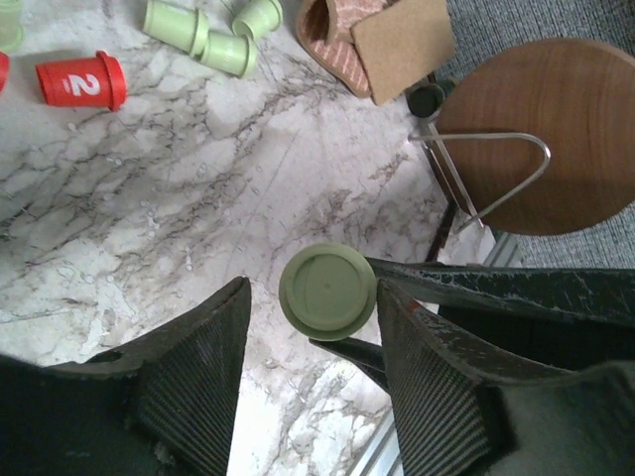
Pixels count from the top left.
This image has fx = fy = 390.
Less than 33cm from the camera: is that where pixel (515, 241) is? nope
what depth is pixel (516, 255) at Around 72.0cm.
Need the closer of pixel (211, 127) and pixel (298, 108) to the camera. Pixel (211, 127) is closer to the camera.
Tell me how far into the scene pixel (460, 275) sits, measured from the camera. About 15.5cm.
What's the depth to pixel (622, 202)? Estimated at 45.0cm.
For this image, determine the depth of pixel (543, 347). It's roughly 16.2cm from the lens.
